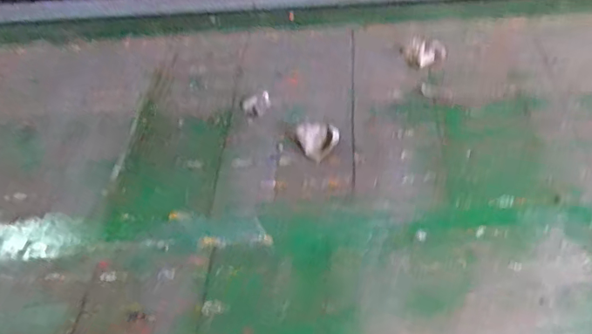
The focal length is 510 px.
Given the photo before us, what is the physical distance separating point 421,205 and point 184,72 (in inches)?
21.80

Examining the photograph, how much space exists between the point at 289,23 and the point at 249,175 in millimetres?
470

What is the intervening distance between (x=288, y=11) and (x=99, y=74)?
1.380 ft

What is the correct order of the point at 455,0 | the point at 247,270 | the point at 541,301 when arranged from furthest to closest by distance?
the point at 455,0
the point at 247,270
the point at 541,301

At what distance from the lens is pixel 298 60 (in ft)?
3.328

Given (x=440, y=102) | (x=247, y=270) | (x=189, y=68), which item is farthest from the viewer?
(x=189, y=68)

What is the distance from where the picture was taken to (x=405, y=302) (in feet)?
2.001

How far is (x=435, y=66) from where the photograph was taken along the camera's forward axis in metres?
0.939

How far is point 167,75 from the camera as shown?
1.022 meters

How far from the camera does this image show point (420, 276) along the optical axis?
24.93 inches

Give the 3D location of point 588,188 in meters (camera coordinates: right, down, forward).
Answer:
(0.421, 0.031, 0.700)

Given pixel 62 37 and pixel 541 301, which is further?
pixel 62 37

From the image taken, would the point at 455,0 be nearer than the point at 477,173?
No

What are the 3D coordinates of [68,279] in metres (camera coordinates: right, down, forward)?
(-0.304, 0.152, 0.706)

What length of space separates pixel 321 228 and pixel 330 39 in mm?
498

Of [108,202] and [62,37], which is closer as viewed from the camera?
[108,202]

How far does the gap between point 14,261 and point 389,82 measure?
2.157ft

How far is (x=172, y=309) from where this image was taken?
65.1 centimetres

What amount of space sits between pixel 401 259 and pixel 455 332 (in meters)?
0.119

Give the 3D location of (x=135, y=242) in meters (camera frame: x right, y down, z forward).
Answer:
(-0.226, 0.108, 0.739)

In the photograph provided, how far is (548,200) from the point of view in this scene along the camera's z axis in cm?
69.3

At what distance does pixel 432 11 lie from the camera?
1.119 meters

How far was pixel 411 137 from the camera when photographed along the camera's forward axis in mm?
815
